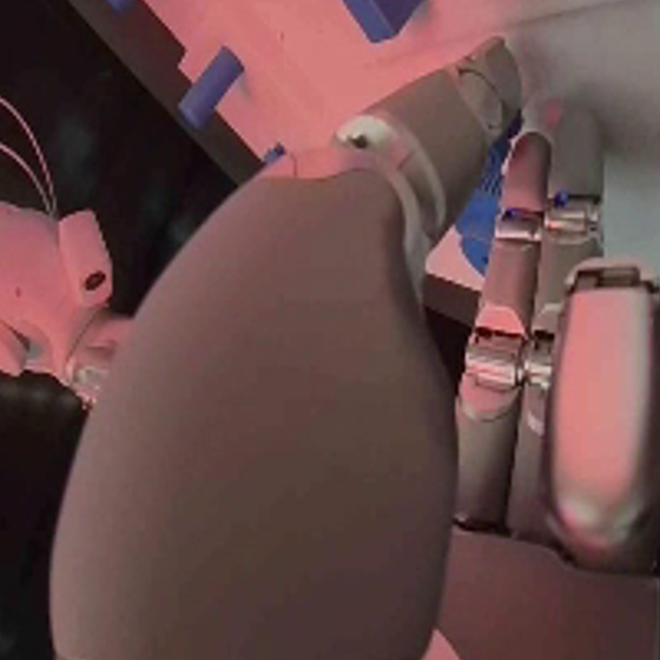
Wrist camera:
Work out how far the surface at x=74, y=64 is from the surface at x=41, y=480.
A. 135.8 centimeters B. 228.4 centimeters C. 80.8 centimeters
C
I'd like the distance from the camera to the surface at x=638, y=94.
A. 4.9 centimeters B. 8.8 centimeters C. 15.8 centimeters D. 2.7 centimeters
B
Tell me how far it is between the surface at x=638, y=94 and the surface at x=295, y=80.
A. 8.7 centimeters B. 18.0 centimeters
B
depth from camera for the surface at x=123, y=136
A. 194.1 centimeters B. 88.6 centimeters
B
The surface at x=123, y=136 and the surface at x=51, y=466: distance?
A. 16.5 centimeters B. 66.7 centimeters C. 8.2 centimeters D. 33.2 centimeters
B
